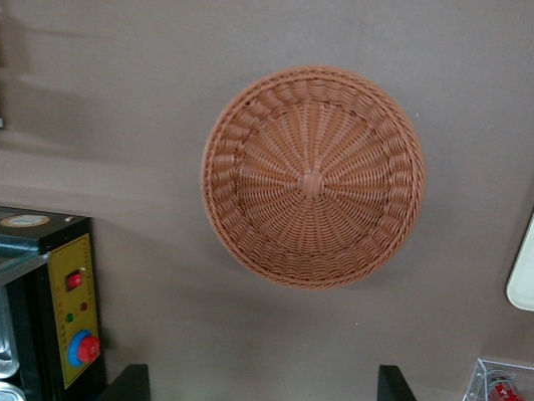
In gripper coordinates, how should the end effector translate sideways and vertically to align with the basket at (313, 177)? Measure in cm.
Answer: 4.0 cm right / 8.4 cm up
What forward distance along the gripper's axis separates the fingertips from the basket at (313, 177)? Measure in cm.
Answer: 40.5 cm
